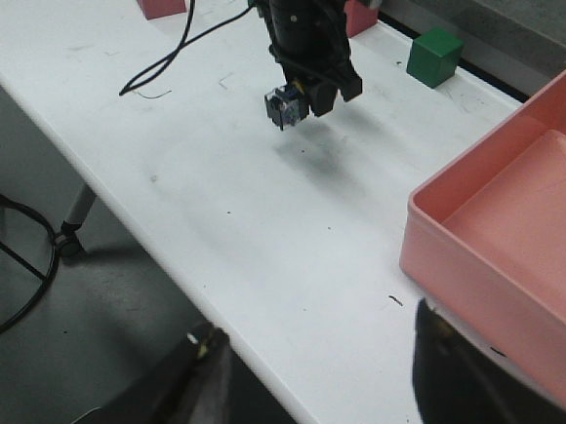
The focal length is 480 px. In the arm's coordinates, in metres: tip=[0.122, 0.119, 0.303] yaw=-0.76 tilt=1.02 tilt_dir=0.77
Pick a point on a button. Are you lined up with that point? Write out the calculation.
Button: pixel (284, 104)
Going straight down, the gripper lands: below the picture
Offset right in the picture ~ -0.018 m
Offset up in the picture ~ 0.351 m
Picture right, in the arm's axes = (cos(yaw), sin(yaw)) = (cos(-0.76), sin(-0.76)) = (0.725, -0.689)
Picture up, in the arm's axes = (-sin(yaw), cos(yaw)) = (0.689, 0.725)
Move = offset right * picture right + offset up * picture up = -0.018 * (0.725, -0.689) + 0.351 * (0.689, 0.725) = (0.229, 0.267) m
New position = tip + move = (0.122, 0.119) + (0.229, 0.267) = (0.351, 0.386) m
Distance to move = sqrt(0.229**2 + 0.267**2) = 0.352 m
Lined up (within 0.02 m)? 0.352 >= 0.02, so no
